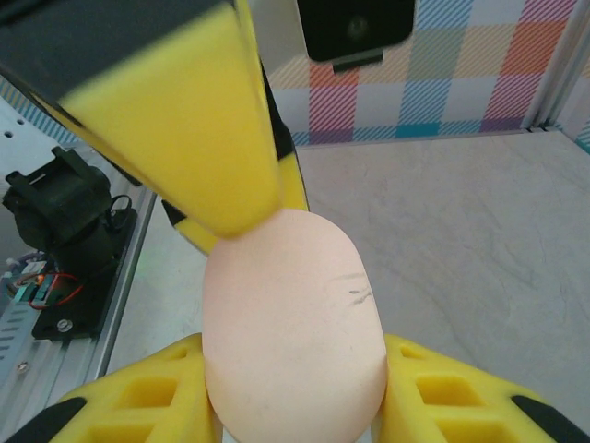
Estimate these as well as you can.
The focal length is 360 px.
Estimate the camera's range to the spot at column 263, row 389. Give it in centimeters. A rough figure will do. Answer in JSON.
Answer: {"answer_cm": 7}
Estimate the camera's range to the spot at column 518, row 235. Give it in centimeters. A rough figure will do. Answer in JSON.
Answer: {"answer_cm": 47}
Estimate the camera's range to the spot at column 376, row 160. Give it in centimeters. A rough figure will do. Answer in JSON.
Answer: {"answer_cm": 60}
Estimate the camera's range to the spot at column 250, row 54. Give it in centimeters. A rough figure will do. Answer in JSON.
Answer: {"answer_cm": 6}
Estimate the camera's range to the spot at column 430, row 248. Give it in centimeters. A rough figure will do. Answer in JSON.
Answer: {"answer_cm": 45}
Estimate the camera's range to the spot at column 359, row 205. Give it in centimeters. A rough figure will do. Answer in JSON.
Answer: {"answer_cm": 52}
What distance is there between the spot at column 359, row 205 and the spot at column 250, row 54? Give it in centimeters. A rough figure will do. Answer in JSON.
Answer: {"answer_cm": 47}
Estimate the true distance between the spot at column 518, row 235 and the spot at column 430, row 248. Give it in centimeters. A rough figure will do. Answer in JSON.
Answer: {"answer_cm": 12}
